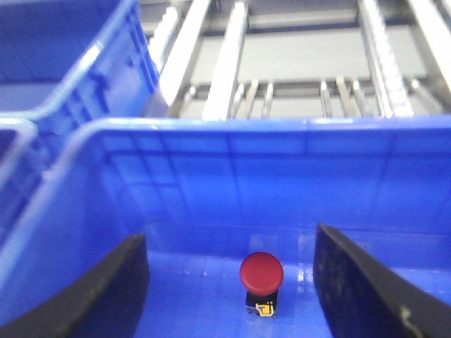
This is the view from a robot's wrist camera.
the blue crate at <22, 158> to the red button at <261, 270> straight line (cm) ... 24.0
deeper of the blue bin at <216, 193> and the red button ... blue bin
the blue crate at <22, 158> z distance from camera (cm) ... 32.1
the red button width across (cm) ... 3.7
